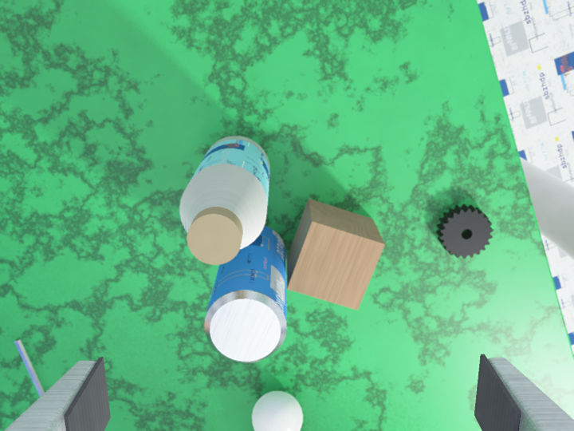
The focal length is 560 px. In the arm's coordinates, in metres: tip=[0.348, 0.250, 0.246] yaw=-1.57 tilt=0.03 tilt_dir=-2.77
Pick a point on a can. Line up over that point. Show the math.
Can: pixel (249, 302)
Spot straight below the gripper: (284, 137)
Gap right in the picture ~ -0.023 m
Gap up in the picture ~ -0.078 m
Picture right, in the arm's axes = (cos(yaw), sin(yaw)) = (cos(-1.57), sin(-1.57)) = (0.001, -1.000)
Picture up, in the arm's axes = (-sin(yaw), cos(yaw)) = (1.000, 0.001)
Move = gap right * picture right + gap up * picture up = -0.023 * (0.001, -1.000) + (-0.078) * (1.000, 0.001) = (-0.078, 0.023) m
Target = tip + move = (0.348, 0.250) + (-0.078, 0.023) = (0.270, 0.273) m
Distance to move = sqrt((-0.078)**2 + 0.023**2) = 0.081 m
Lined up before moving (within 0.02 m)? 0.081 >= 0.02, so no
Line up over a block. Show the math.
Block: pixel (333, 255)
Spot straight below the gripper: (284, 137)
Gap right in the picture ~ 0.036 m
Gap up in the picture ~ -0.078 m
Picture right, in the arm's axes = (cos(yaw), sin(yaw)) = (cos(-1.57), sin(-1.57)) = (0.001, -1.000)
Picture up, in the arm's axes = (-sin(yaw), cos(yaw)) = (1.000, 0.001)
Move = gap right * picture right + gap up * picture up = 0.036 * (0.001, -1.000) + (-0.078) * (1.000, 0.001) = (-0.078, -0.036) m
Target = tip + move = (0.348, 0.250) + (-0.078, -0.036) = (0.270, 0.214) m
Distance to move = sqrt((-0.078)**2 + (-0.036)**2) = 0.086 m
Lined up before moving (within 0.02 m)? 0.086 >= 0.02, so no
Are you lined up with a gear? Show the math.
Gear: pixel (472, 234)
Spot straight below the gripper: (284, 137)
Gap right in the picture ~ 0.155 m
Gap up in the picture ~ -0.079 m
Picture right, in the arm's axes = (cos(yaw), sin(yaw)) = (cos(-1.57), sin(-1.57)) = (0.001, -1.000)
Picture up, in the arm's axes = (-sin(yaw), cos(yaw)) = (1.000, 0.001)
Move = gap right * picture right + gap up * picture up = 0.155 * (0.001, -1.000) + (-0.079) * (1.000, 0.001) = (-0.079, -0.155) m
Target = tip + move = (0.348, 0.250) + (-0.079, -0.155) = (0.269, 0.095) m
Distance to move = sqrt((-0.079)**2 + (-0.155)**2) = 0.174 m
Lined up (within 0.02 m)? 0.174 >= 0.02, so no
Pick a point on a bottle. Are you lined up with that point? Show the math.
Bottle: pixel (226, 199)
Spot straight below the gripper: (284, 137)
Gap right in the picture ~ -0.034 m
Gap up in the picture ~ -0.010 m
Picture right, in the arm's axes = (cos(yaw), sin(yaw)) = (cos(-1.57), sin(-1.57)) = (0.001, -1.000)
Picture up, in the arm's axes = (-sin(yaw), cos(yaw)) = (1.000, 0.001)
Move = gap right * picture right + gap up * picture up = -0.034 * (0.001, -1.000) + (-0.010) * (1.000, 0.001) = (-0.010, 0.034) m
Target = tip + move = (0.348, 0.250) + (-0.010, 0.034) = (0.338, 0.284) m
Distance to move = sqrt((-0.010)**2 + 0.034**2) = 0.035 m
Lined up (within 0.02 m)? 0.035 >= 0.02, so no
